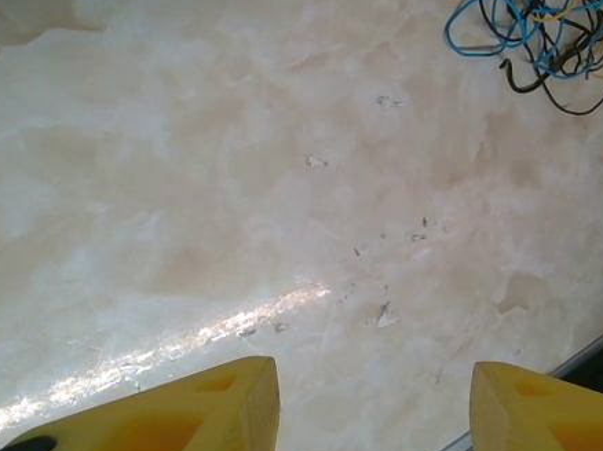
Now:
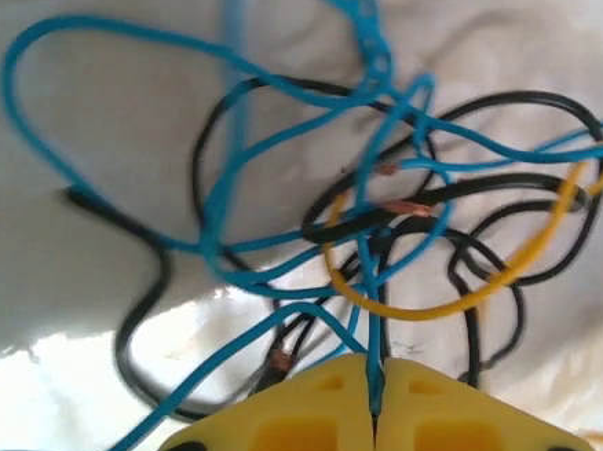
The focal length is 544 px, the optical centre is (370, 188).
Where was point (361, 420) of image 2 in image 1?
on the gripper
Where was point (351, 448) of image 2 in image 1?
on the gripper
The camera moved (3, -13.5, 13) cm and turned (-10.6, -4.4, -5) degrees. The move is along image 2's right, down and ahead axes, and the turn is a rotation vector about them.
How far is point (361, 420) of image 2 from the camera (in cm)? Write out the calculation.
Same point in image 1: it moves with the camera, so can't triangulate
Depth ≈ 7.0 cm
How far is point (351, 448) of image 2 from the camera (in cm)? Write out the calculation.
Same point in image 1: it moves with the camera, so can't triangulate
Depth ≈ 6.4 cm
